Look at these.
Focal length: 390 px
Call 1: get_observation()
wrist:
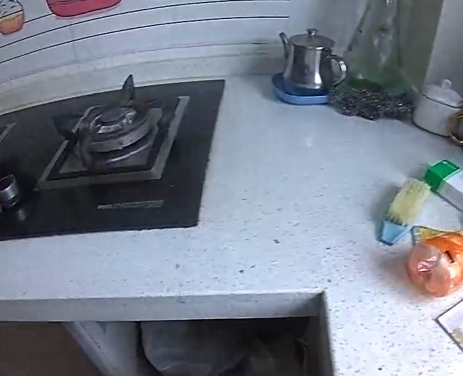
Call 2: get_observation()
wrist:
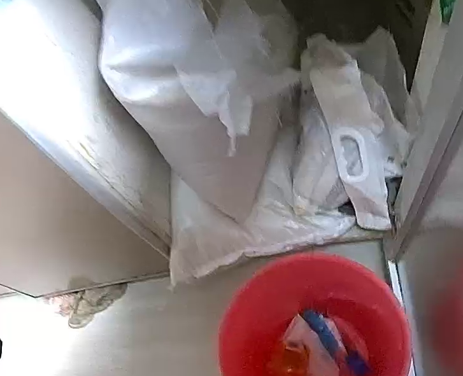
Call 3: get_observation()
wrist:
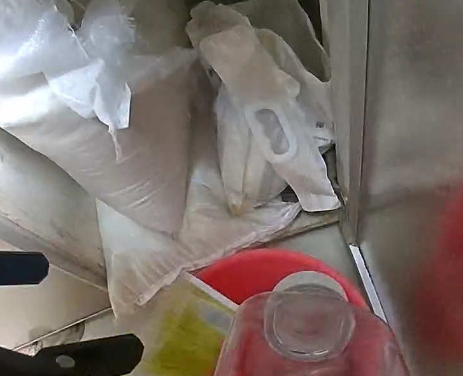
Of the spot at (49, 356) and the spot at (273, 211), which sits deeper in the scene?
The spot at (273, 211).
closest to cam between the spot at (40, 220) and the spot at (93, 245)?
The spot at (40, 220).
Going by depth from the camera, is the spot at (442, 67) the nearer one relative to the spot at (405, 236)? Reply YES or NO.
YES.
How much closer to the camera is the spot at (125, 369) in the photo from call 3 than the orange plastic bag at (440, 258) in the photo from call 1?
0.173 meters.
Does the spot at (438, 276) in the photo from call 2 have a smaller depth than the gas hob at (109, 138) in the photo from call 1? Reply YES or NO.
YES.
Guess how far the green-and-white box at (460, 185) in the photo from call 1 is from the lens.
About 0.446 meters.
